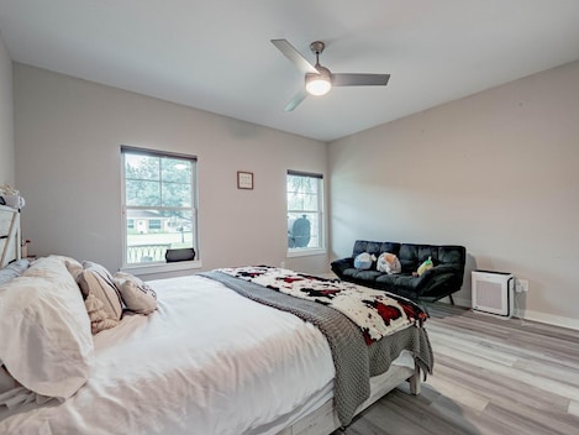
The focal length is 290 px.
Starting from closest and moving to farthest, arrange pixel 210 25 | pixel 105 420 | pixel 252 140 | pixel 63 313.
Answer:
1. pixel 105 420
2. pixel 63 313
3. pixel 210 25
4. pixel 252 140

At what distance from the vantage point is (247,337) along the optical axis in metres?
1.34

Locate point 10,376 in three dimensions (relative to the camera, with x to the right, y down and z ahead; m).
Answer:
(-0.85, 0.49, 0.95)

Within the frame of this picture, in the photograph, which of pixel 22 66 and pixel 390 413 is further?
pixel 22 66

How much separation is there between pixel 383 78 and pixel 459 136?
1913mm

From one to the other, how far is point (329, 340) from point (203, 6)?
2.53 m

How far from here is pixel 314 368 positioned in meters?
1.35

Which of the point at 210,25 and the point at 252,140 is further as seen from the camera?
the point at 252,140

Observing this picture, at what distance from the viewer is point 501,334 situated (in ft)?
8.93

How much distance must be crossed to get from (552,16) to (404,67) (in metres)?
1.22

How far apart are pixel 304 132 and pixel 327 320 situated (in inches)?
167

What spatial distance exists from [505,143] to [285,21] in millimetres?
2925

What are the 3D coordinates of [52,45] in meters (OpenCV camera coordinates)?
(-2.12, -1.55, 2.86)

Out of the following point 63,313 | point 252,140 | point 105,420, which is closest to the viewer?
point 105,420

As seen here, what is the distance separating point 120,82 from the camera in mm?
3509

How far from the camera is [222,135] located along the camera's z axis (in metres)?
4.42

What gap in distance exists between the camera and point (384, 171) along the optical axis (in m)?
4.76

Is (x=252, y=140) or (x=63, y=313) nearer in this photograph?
(x=63, y=313)

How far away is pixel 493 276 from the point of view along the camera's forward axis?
3.21 metres

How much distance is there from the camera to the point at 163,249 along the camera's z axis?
158 inches

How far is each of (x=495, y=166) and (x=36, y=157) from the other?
17.0ft

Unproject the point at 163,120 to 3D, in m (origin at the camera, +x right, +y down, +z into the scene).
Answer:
(-1.60, -1.25, 3.93)

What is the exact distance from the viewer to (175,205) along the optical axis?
410 cm
